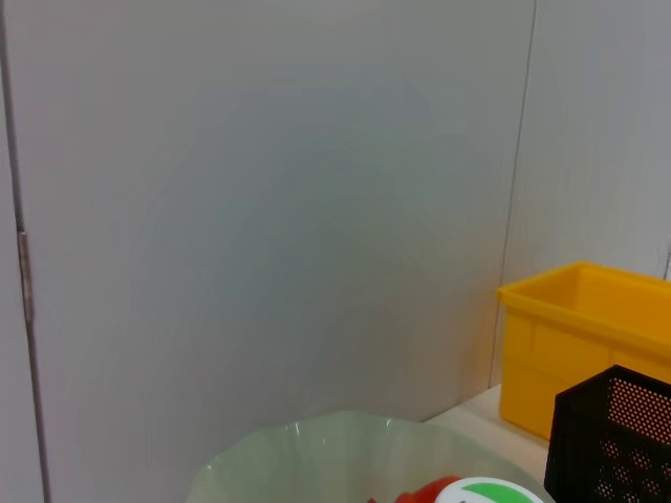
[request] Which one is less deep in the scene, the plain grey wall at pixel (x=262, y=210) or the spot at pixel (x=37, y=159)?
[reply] the spot at pixel (x=37, y=159)
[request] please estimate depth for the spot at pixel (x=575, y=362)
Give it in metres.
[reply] 0.487 metres
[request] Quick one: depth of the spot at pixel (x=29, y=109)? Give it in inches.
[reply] 11.3 inches
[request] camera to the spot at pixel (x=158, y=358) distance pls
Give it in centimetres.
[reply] 36.5 centimetres
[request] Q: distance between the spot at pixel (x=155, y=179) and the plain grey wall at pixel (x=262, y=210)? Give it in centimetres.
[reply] 7.2 centimetres
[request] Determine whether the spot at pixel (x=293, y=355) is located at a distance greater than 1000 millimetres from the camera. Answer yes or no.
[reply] no
